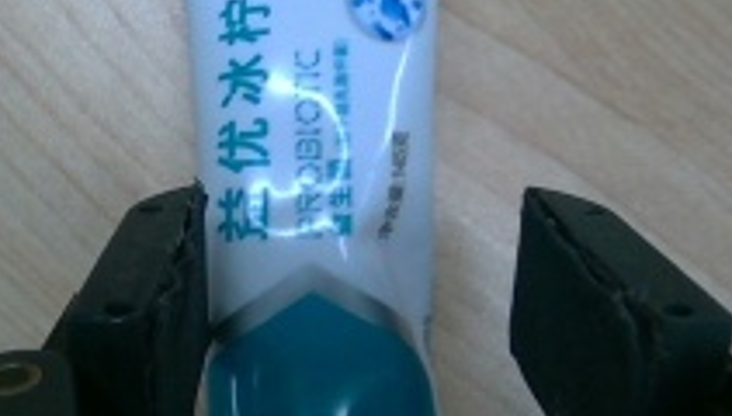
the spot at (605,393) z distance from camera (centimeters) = 7.9
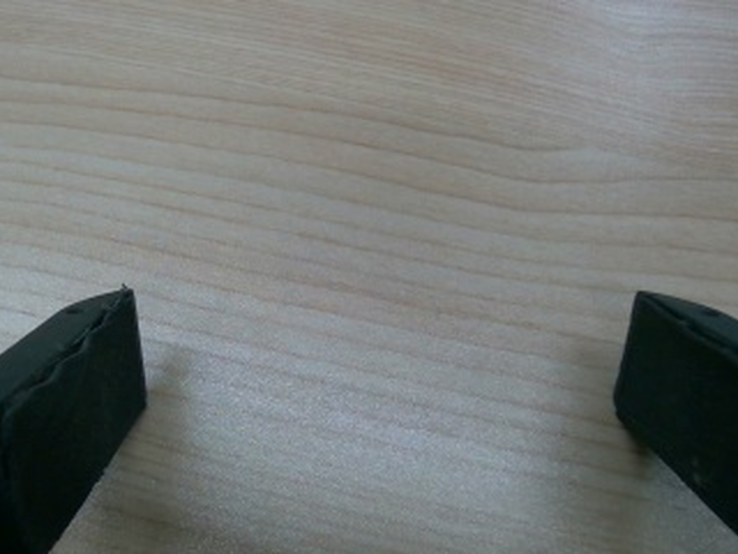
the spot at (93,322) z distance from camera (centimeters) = 7.1
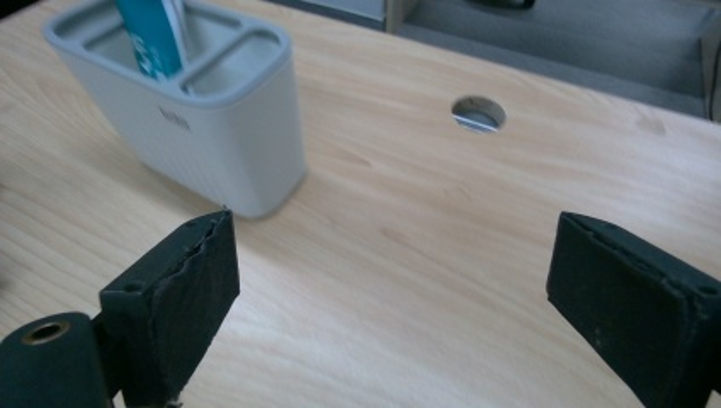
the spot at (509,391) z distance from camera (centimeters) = 20.9
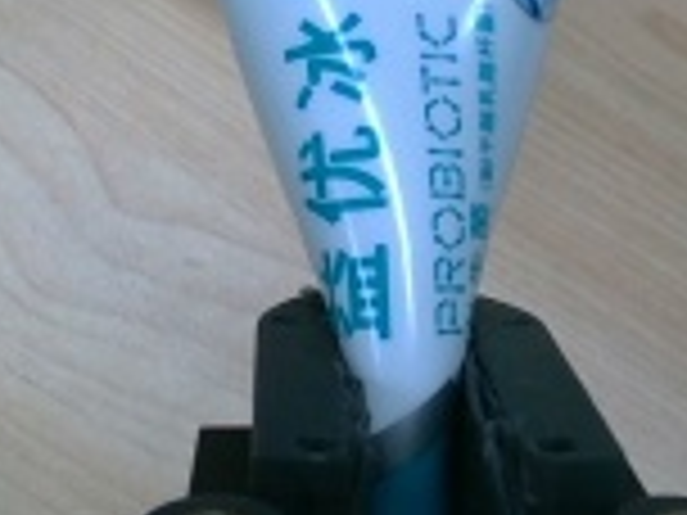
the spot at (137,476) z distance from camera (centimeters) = 19.5
